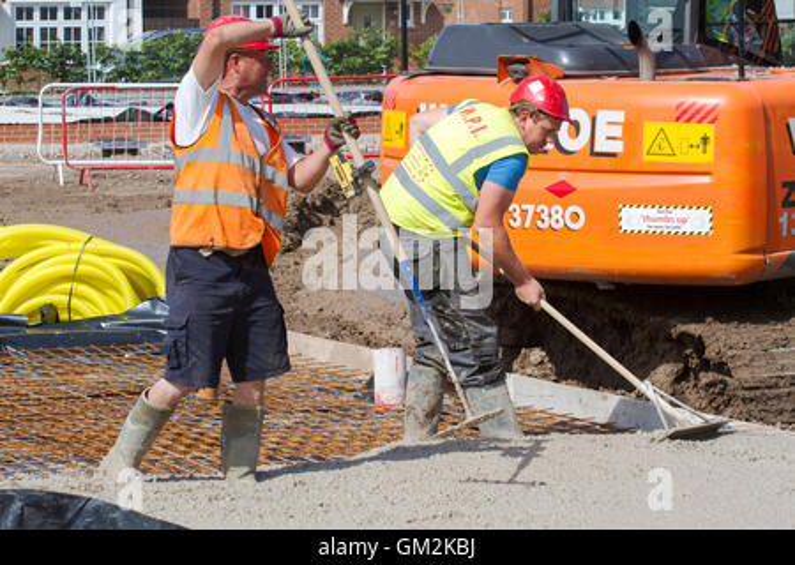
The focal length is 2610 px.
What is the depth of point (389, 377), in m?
14.016
